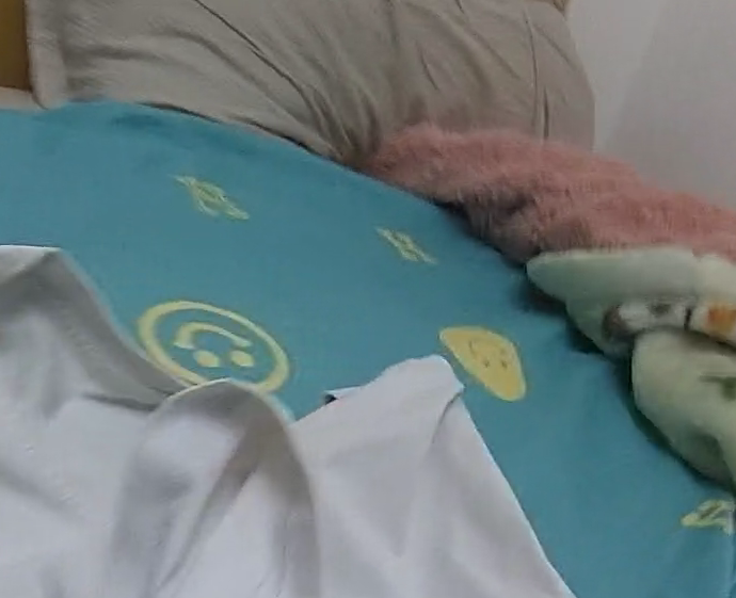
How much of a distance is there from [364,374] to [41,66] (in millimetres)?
456

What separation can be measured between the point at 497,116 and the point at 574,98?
0.471 feet

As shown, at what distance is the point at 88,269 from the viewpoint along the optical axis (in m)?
0.398

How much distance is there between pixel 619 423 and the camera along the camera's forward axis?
0.511 metres

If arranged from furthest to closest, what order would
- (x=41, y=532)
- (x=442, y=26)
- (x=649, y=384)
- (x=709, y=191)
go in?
(x=709, y=191)
(x=442, y=26)
(x=649, y=384)
(x=41, y=532)

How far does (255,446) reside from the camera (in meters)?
0.234

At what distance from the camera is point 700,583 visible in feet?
1.254

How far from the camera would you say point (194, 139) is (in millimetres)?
626

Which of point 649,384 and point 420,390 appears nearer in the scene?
point 420,390

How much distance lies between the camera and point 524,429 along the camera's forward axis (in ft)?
1.443

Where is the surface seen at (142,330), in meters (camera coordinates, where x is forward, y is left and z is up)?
(0.364, 0.105, -0.014)

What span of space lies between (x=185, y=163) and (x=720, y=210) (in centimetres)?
44.5

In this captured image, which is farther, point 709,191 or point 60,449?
point 709,191

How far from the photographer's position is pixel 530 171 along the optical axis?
0.688 m

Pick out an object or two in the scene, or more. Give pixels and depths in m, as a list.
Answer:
- grey pillow (284, 3): 0.724 m
- teal bed sheet (28, 195): 0.453 m

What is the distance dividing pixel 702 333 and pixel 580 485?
19.4 cm

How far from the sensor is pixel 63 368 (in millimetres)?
270

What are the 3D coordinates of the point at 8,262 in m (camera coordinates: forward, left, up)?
(0.266, 0.127, 0.016)
